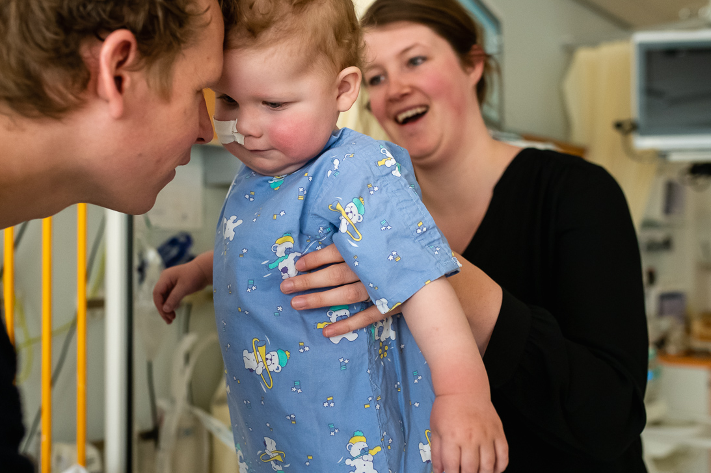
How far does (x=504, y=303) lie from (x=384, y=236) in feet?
0.79

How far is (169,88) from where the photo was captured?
52cm

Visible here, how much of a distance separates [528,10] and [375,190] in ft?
10.8

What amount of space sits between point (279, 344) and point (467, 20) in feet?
2.80

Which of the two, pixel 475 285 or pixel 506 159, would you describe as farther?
pixel 506 159

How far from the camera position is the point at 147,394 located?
172 centimetres

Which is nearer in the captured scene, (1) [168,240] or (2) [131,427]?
(2) [131,427]

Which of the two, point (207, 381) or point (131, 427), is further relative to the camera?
point (207, 381)

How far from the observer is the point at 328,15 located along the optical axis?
72 centimetres

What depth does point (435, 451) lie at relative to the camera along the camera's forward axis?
56 cm

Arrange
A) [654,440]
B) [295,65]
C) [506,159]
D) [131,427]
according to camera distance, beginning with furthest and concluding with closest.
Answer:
[654,440], [131,427], [506,159], [295,65]

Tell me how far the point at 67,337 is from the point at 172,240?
1.30 feet

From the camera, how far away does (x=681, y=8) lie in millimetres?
4096

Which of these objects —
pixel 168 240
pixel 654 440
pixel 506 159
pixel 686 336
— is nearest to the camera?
pixel 506 159

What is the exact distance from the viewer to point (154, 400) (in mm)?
1718

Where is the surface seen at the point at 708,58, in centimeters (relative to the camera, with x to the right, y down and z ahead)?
(185, -94, 300)

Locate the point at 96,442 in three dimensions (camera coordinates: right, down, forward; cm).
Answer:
(-75, 60, 167)

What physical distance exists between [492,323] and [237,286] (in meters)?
0.34

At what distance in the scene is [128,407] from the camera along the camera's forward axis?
139 cm

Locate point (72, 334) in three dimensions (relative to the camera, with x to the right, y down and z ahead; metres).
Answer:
(-0.80, 0.28, 1.63)

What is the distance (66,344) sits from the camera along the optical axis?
1.61m

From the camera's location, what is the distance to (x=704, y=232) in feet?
15.7

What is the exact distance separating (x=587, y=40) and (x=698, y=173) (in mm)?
1158
